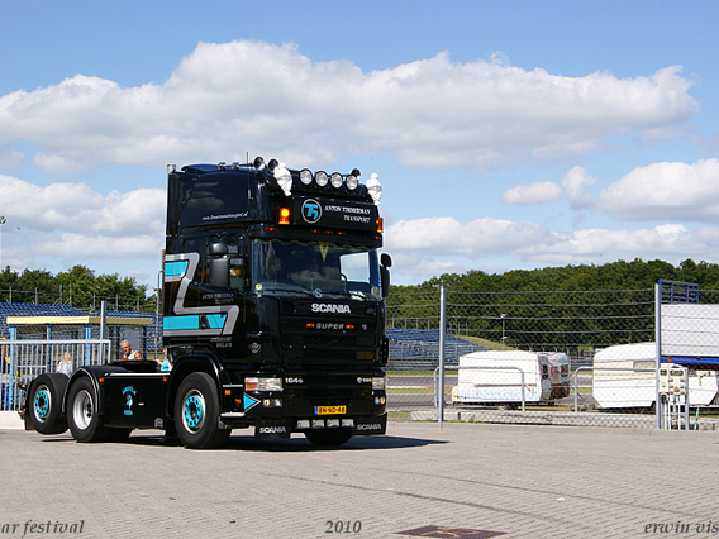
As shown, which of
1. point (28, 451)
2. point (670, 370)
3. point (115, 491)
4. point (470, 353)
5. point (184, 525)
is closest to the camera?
point (184, 525)

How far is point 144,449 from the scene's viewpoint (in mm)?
13666

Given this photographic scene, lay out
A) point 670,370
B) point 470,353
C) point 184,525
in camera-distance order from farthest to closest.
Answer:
point 470,353 > point 670,370 > point 184,525

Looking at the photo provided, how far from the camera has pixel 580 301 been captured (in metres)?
18.8

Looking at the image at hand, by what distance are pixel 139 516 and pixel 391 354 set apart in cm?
1698

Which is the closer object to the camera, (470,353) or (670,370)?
(670,370)

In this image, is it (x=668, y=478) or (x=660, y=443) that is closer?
(x=668, y=478)

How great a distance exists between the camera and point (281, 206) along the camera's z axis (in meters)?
13.0

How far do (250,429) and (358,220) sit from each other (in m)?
7.09

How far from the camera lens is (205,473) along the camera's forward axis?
10.2m

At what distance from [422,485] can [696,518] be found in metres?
2.80

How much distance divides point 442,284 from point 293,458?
27.8ft

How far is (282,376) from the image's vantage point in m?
12.7

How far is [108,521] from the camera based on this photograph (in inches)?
282

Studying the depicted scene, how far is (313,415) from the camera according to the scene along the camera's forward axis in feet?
42.8

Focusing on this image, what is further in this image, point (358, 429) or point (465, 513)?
point (358, 429)

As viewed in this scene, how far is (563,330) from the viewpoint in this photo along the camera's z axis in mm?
19280

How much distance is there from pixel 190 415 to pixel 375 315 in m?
3.00

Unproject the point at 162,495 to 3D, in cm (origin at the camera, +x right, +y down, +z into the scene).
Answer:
(-180, 206, 855)

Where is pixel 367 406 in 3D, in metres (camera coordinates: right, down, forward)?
(0.12, 2.00, 13.70)

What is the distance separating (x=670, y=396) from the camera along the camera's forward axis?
19003mm

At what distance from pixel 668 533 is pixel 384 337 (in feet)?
24.5

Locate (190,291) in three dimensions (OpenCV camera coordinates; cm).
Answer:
(-243, 32, 1346)
